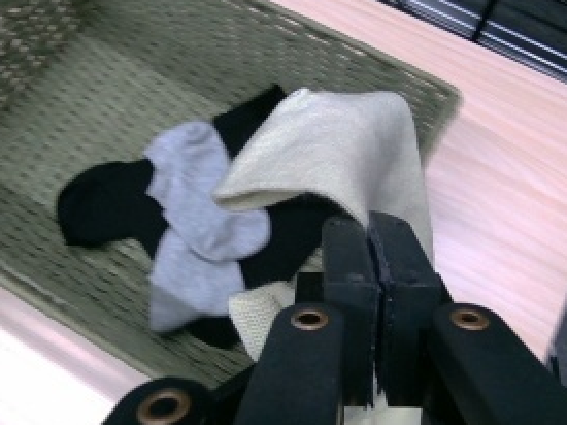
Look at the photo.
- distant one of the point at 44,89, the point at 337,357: The point at 44,89
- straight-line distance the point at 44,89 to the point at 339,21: 30.0 cm
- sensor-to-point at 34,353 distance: 38.5 cm
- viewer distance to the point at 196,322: 36.2 cm
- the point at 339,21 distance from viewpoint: 46.3 cm
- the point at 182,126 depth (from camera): 41.4 cm
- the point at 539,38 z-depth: 116.7 cm
